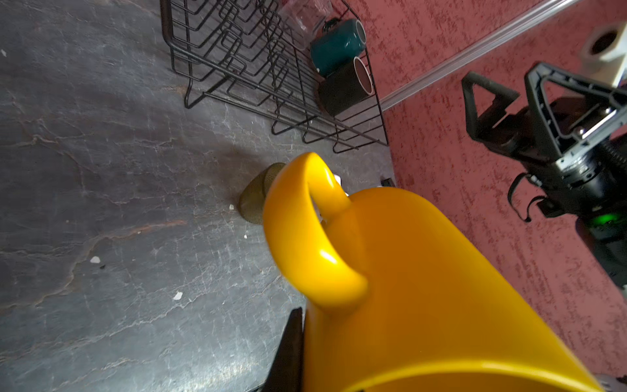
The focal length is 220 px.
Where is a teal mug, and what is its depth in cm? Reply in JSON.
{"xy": [340, 45], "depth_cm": 48.0}
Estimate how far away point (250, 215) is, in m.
0.296
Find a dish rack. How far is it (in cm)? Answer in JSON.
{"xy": [242, 63], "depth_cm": 38.4}
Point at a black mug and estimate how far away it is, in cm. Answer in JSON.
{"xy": [347, 87], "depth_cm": 46.8}
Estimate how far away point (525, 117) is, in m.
0.275
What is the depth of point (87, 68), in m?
0.229
